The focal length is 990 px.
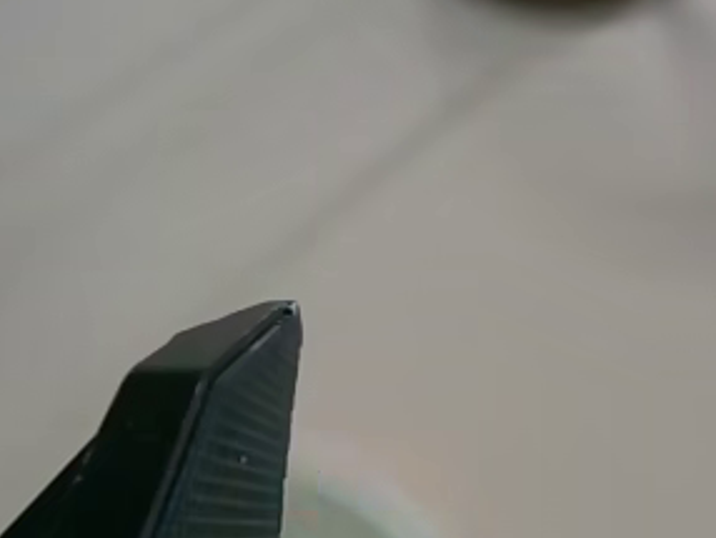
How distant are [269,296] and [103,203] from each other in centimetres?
4.5

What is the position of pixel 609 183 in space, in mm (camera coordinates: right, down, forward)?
(62, -21, 238)

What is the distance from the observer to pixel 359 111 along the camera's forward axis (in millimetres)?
242

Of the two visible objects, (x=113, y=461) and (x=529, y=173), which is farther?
(x=529, y=173)

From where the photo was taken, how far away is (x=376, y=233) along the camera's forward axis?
0.237m

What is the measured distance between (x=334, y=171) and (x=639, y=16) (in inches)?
3.44

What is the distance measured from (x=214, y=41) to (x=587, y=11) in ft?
0.306

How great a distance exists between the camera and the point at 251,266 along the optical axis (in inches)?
9.31

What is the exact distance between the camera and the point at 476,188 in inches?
9.39

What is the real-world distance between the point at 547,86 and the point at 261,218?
77mm

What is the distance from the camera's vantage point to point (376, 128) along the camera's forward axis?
0.791ft

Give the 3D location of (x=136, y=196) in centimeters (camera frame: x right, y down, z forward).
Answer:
(-5.2, -1.7, 23.9)

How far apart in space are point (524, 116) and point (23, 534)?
192mm

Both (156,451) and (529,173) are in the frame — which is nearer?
(156,451)

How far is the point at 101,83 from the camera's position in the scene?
0.243 m

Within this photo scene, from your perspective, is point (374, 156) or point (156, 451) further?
point (374, 156)

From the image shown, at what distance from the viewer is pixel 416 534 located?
8.79 inches

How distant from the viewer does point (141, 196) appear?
0.239m

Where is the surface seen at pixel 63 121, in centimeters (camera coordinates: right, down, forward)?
(-6.9, -3.5, 24.2)

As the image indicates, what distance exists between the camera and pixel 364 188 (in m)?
0.239
